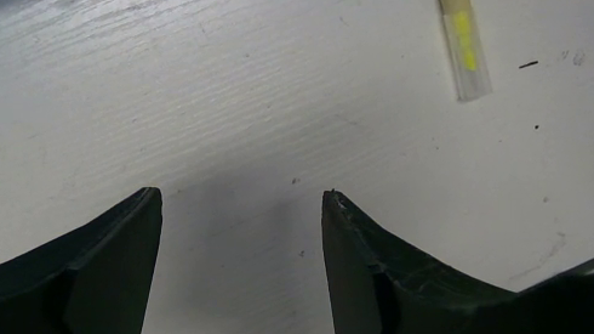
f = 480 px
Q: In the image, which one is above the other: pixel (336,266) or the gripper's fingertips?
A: the gripper's fingertips
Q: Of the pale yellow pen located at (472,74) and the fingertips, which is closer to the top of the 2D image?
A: the pale yellow pen located at (472,74)
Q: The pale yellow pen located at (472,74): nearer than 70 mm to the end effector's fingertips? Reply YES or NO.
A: NO
